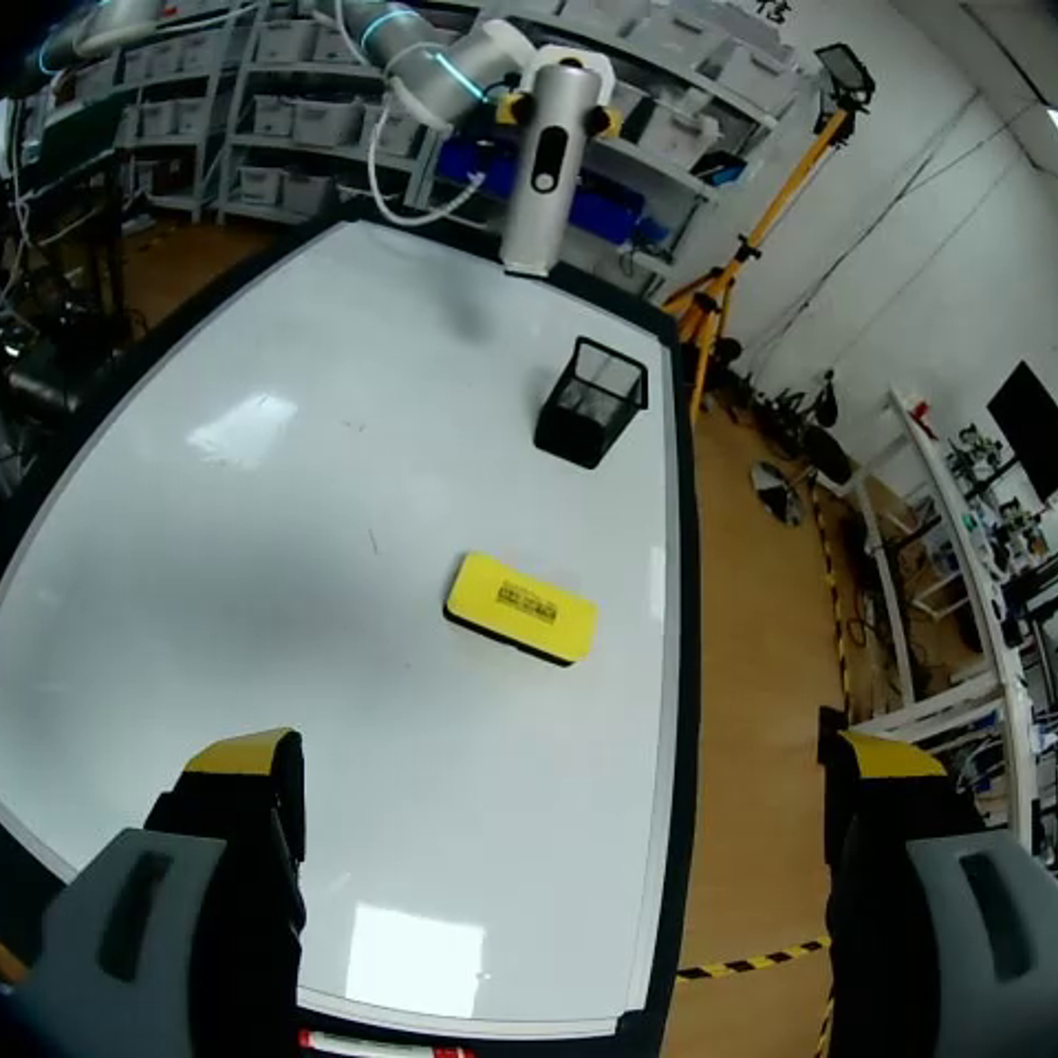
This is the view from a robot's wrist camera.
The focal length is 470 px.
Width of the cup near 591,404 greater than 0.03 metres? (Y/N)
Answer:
Y.
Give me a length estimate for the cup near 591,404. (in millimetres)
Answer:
124
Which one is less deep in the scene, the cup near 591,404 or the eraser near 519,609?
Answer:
eraser
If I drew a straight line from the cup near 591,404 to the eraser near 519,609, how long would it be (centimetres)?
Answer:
20
